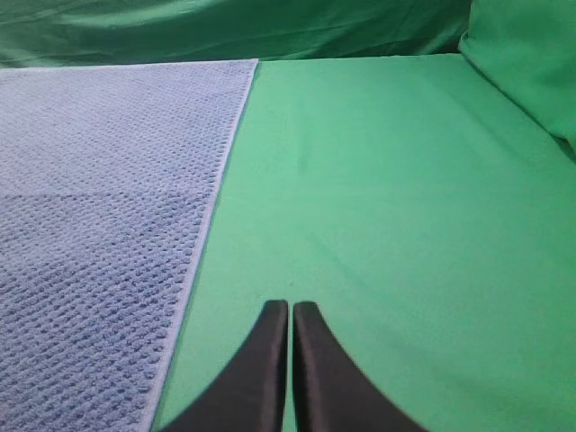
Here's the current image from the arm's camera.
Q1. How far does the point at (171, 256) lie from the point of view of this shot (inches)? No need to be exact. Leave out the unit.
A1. 14

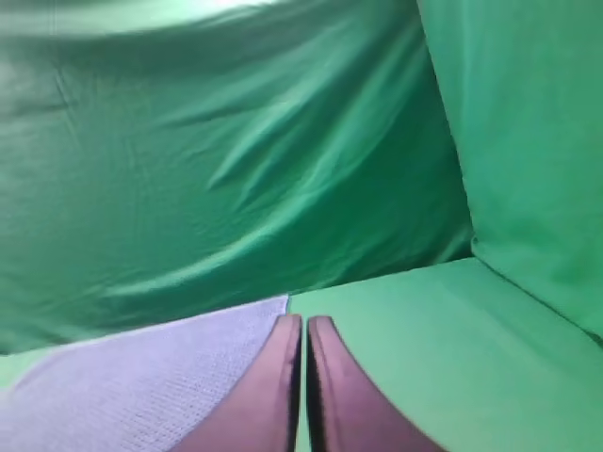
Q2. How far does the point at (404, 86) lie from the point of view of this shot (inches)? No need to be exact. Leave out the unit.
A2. 20

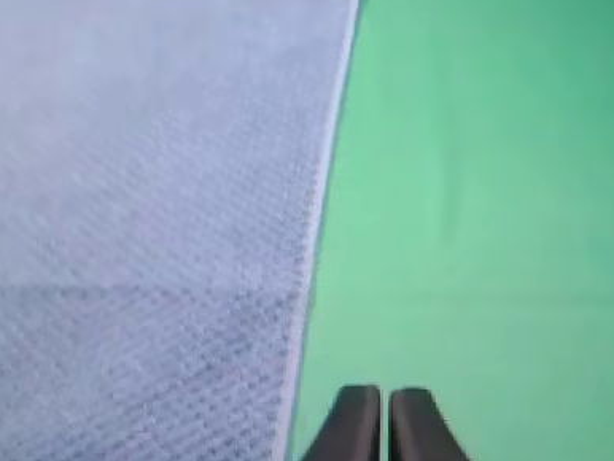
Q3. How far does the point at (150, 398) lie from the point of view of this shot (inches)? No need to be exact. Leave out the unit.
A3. 17

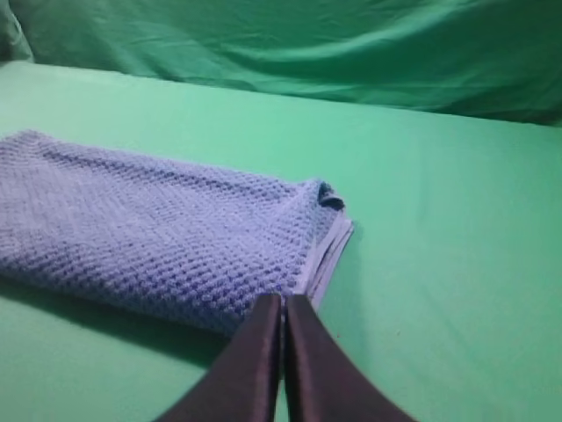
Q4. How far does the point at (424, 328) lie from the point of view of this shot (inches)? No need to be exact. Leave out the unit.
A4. 14

